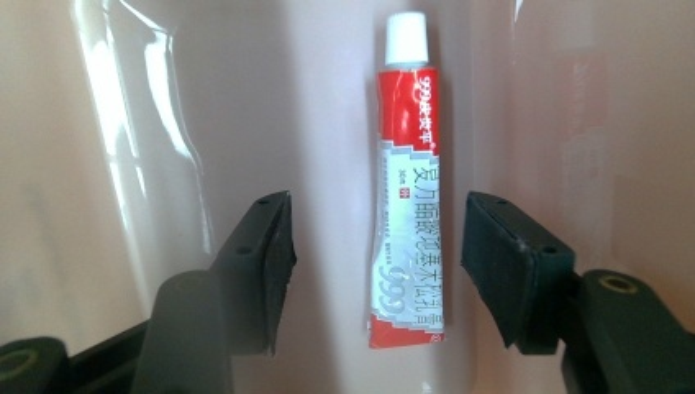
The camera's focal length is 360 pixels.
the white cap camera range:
0.123 m
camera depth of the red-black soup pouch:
not in the image
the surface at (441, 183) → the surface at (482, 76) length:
0.044 m
